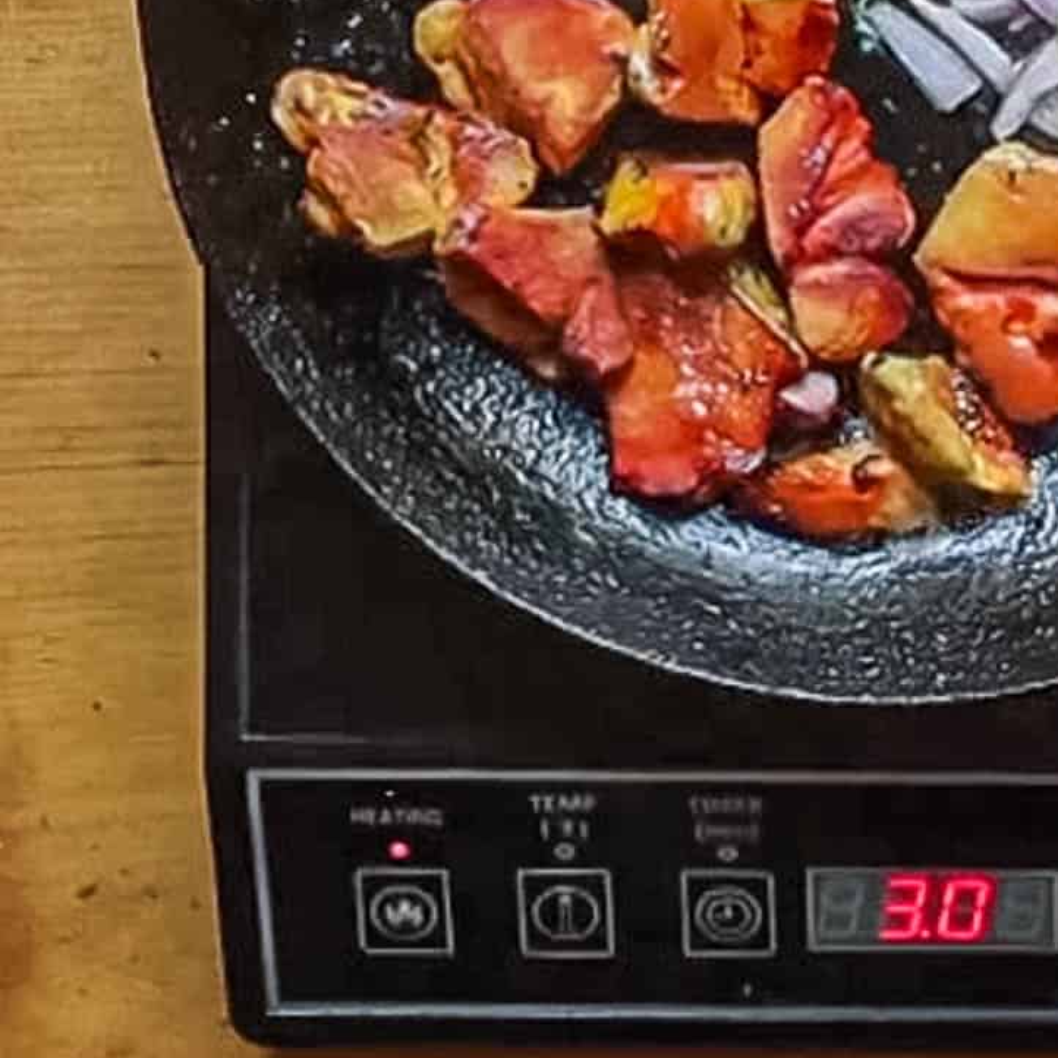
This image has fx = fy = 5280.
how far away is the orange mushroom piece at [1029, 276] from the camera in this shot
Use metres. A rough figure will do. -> 1.01
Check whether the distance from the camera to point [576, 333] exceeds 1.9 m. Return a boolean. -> False
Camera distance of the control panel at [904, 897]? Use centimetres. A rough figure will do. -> 104
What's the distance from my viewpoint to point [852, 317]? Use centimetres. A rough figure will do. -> 101
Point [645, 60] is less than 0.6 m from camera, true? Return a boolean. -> False
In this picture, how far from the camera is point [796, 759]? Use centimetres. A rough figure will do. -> 104
